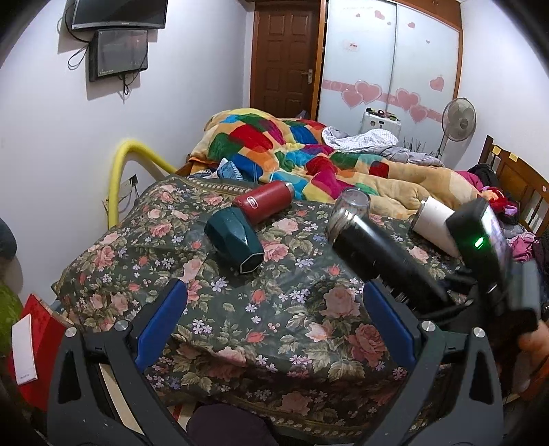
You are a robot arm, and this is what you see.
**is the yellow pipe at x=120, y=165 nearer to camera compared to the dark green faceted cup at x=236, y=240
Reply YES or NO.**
NO

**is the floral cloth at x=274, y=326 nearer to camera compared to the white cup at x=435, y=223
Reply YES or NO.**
YES

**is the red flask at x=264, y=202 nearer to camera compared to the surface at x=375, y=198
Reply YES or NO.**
YES

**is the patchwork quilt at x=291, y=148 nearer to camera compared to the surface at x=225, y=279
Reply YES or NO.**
NO

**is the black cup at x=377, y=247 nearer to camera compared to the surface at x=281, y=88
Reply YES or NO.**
YES

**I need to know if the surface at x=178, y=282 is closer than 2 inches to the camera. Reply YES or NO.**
NO

